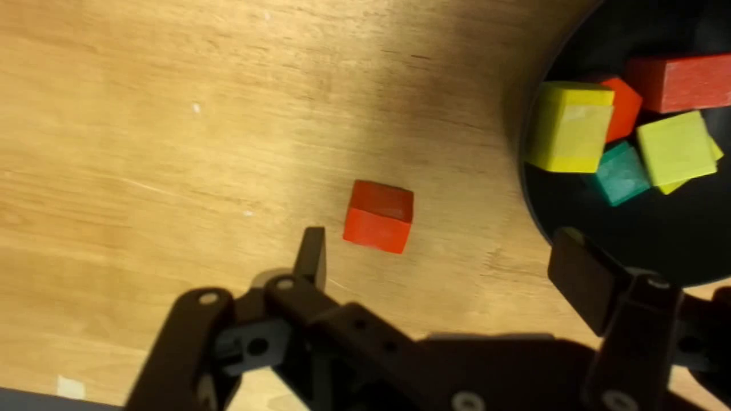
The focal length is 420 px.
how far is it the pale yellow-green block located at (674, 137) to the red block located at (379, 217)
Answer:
165 mm
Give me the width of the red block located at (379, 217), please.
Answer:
40 mm
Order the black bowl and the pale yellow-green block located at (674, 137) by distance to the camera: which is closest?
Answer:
the pale yellow-green block
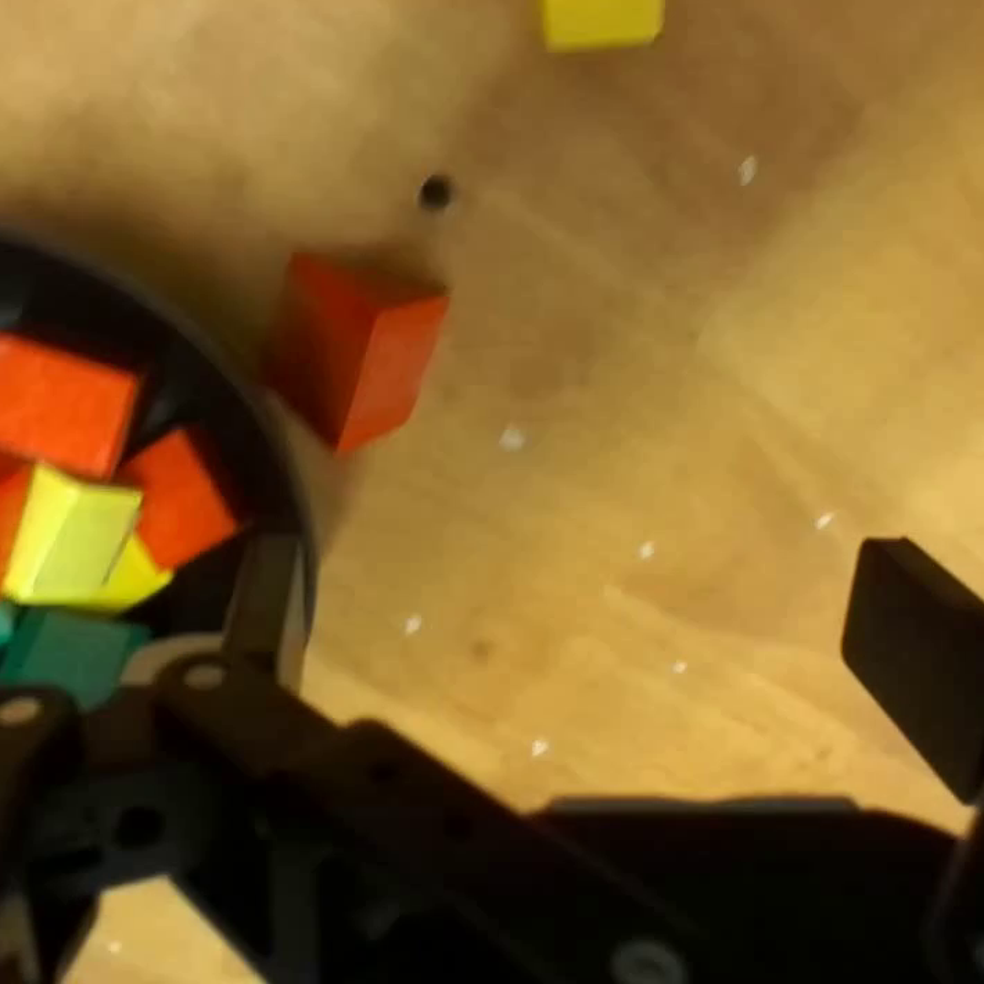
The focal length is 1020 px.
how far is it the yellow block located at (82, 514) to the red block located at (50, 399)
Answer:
32 mm
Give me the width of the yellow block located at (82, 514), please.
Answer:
27 mm
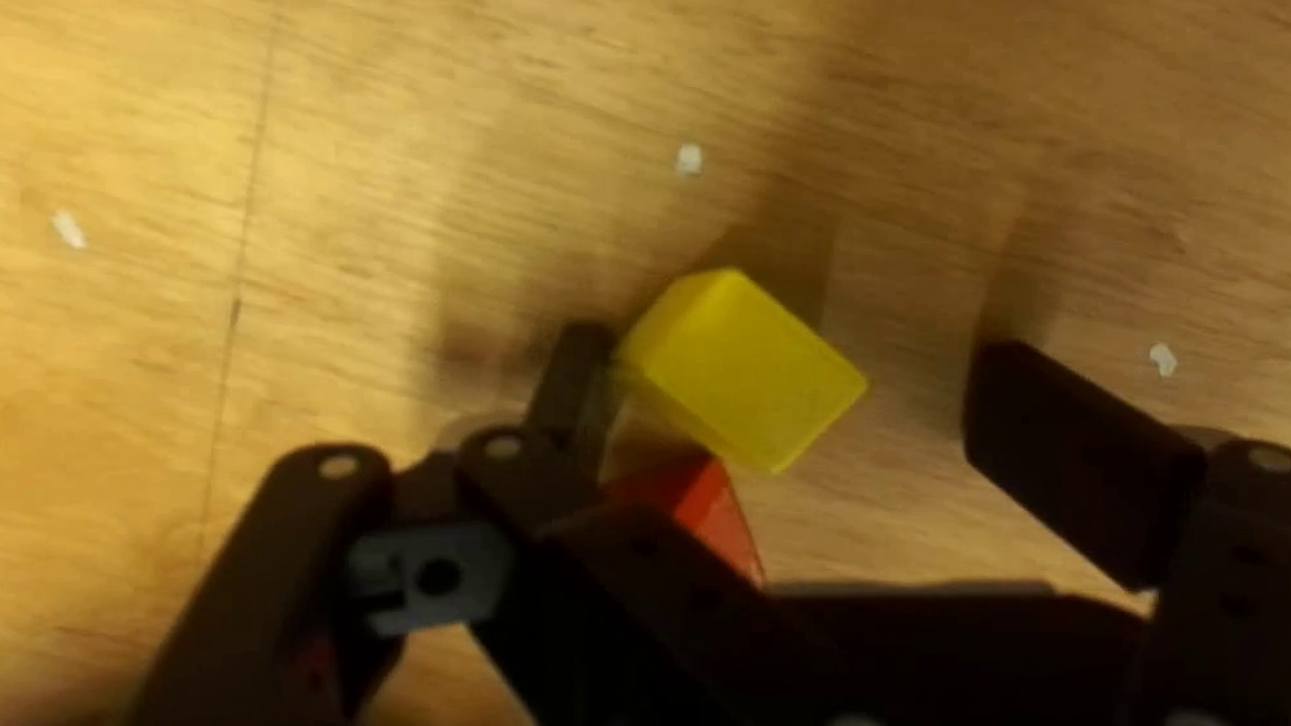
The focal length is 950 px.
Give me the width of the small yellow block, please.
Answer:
31 mm
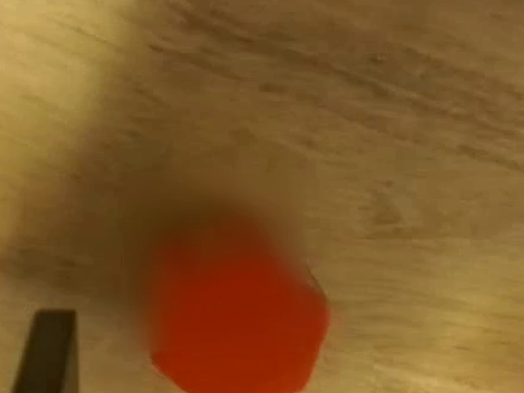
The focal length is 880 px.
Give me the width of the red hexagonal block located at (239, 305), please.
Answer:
47 mm
